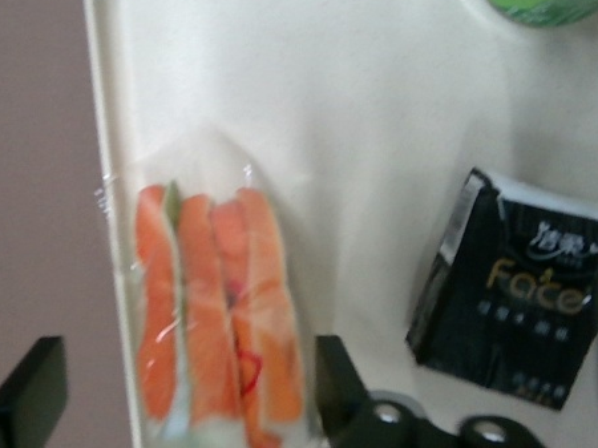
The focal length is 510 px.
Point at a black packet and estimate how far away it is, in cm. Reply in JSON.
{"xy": [513, 303], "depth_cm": 17.0}
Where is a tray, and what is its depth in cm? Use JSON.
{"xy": [328, 92], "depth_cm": 19.9}
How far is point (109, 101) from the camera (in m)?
0.206
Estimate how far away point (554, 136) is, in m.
0.188
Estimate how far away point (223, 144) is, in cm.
20.7
